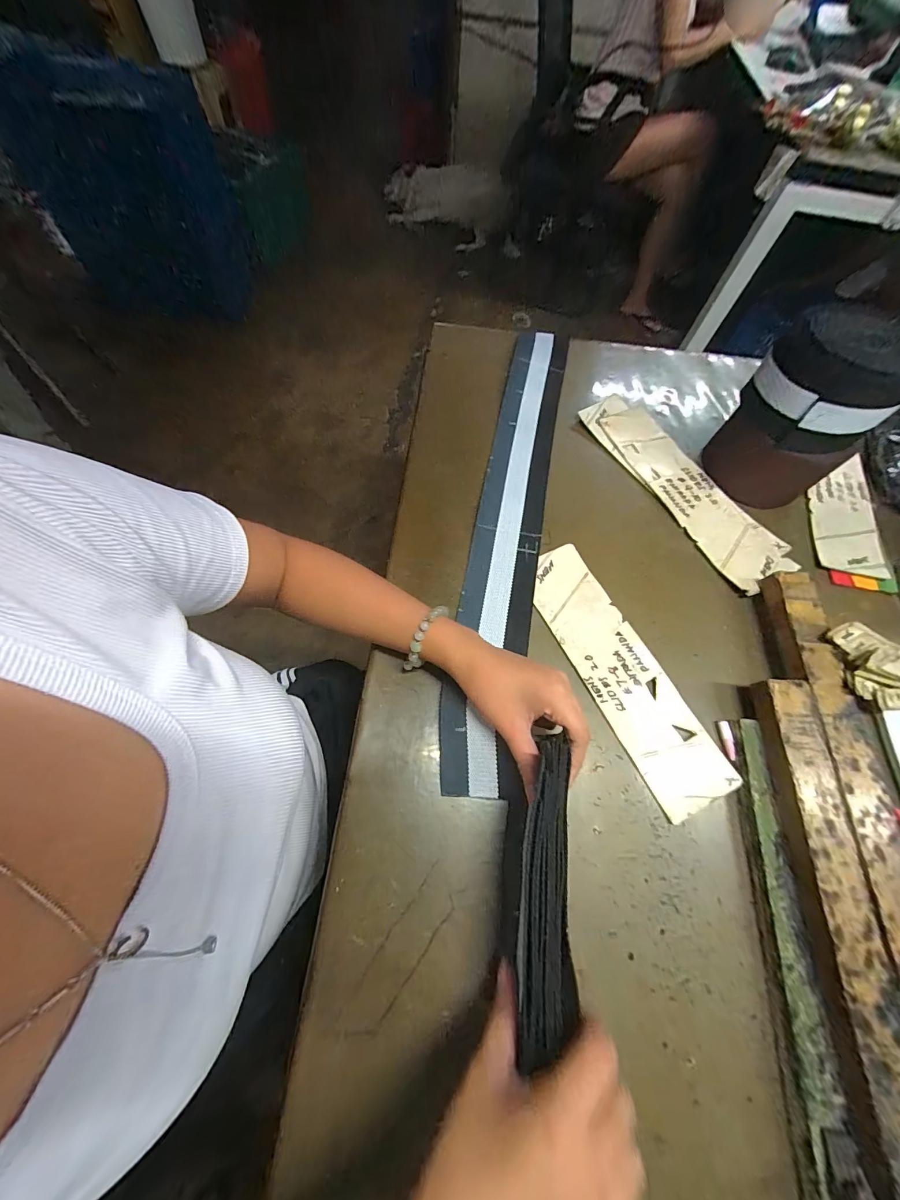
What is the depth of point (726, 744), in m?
0.36
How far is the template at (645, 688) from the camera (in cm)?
38.8
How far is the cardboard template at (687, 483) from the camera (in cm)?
48.2
